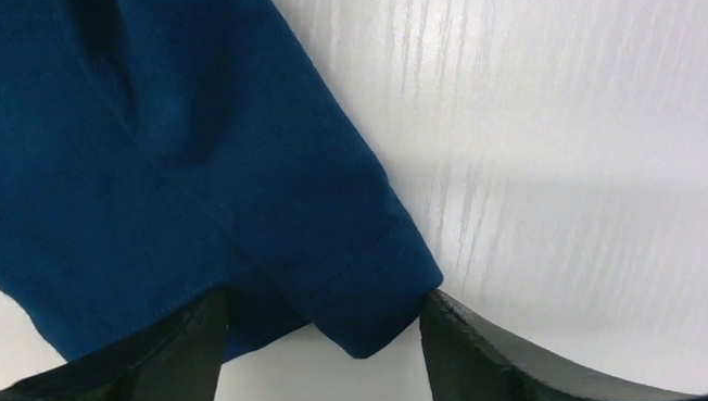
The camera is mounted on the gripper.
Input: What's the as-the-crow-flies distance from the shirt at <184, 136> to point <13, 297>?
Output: approx. 3.3 inches
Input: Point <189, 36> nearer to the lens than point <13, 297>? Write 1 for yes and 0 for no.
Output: 1
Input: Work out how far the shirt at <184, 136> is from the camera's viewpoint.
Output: approx. 5.0 inches
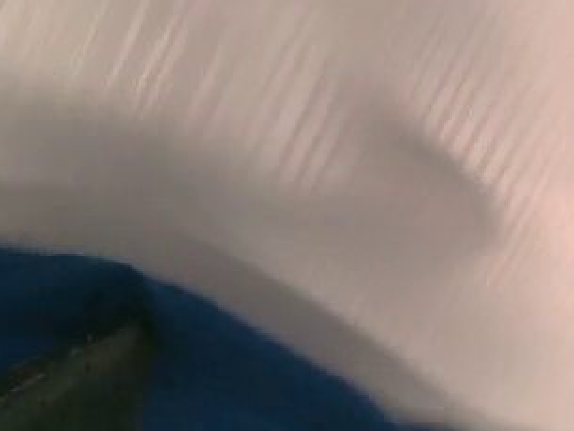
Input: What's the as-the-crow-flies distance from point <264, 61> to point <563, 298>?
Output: approx. 3.4 inches
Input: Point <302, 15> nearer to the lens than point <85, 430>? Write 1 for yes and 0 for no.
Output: 0
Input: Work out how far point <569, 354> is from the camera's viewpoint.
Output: approx. 7.2 inches
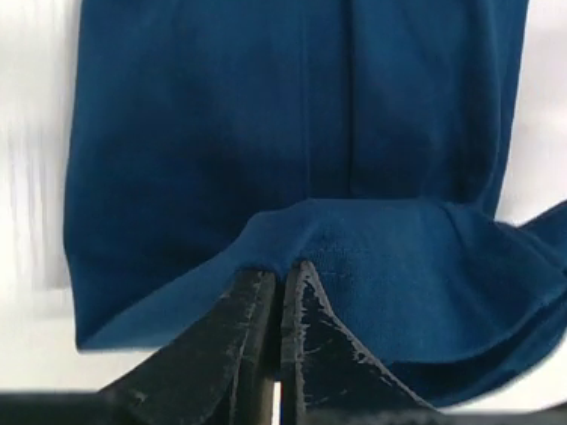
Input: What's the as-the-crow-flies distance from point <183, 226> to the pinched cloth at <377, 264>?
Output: approx. 3.9 inches
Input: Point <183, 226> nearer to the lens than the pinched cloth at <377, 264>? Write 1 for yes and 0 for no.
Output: 0
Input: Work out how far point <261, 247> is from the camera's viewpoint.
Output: approx. 6.4 inches
